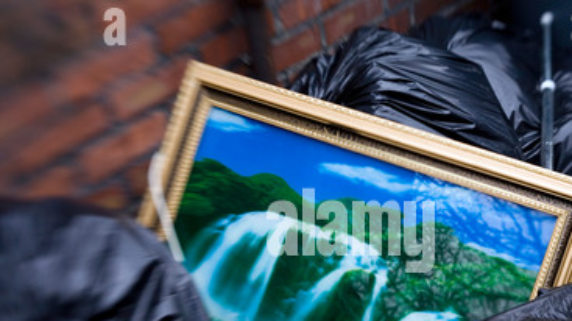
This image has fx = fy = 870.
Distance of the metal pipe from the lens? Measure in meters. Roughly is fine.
~1.4 meters
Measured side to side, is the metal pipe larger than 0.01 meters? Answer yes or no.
yes
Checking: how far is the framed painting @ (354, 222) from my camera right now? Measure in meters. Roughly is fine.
~1.3 meters
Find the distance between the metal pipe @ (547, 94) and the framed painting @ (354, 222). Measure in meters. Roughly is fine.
~0.4 meters
